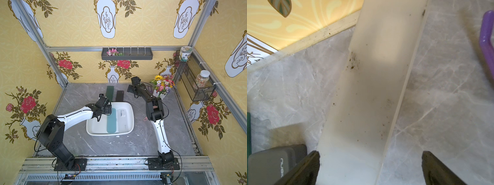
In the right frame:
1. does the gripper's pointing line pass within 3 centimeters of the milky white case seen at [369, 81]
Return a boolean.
False
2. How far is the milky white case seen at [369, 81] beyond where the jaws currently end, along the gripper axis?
4.7 centimeters
